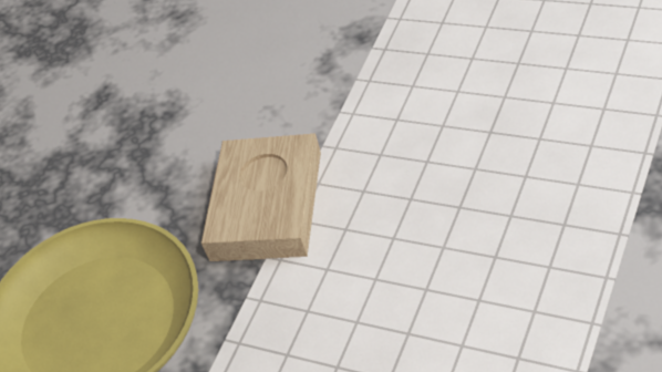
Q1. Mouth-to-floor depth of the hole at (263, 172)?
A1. Approximately 4 mm

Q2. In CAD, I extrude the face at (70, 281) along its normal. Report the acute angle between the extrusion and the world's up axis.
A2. Approximately 0 deg

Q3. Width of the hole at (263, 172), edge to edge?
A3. Approximately 36 mm

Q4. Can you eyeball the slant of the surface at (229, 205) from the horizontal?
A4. Approximately 0 deg

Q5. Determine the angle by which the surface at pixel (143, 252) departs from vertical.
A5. Approximately 63 deg

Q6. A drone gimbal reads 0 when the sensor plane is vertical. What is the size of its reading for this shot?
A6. Approximately 47 deg

